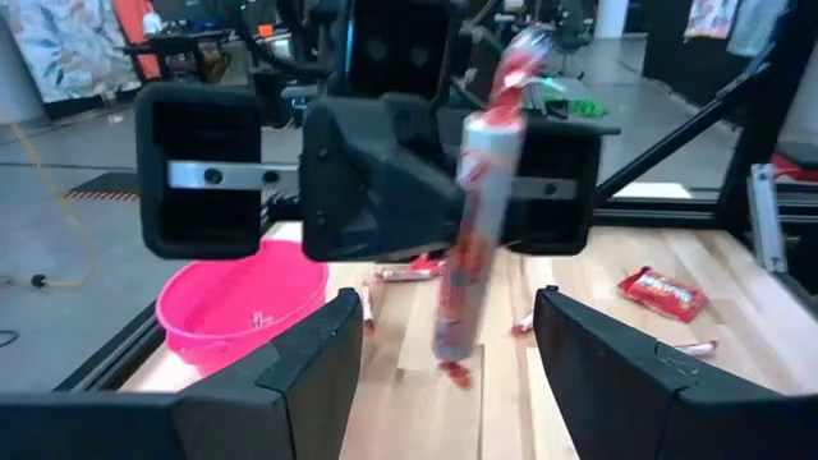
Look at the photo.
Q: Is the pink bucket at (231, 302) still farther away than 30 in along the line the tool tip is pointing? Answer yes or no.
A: no
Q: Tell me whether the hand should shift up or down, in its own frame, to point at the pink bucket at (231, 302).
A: down
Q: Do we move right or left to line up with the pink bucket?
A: left
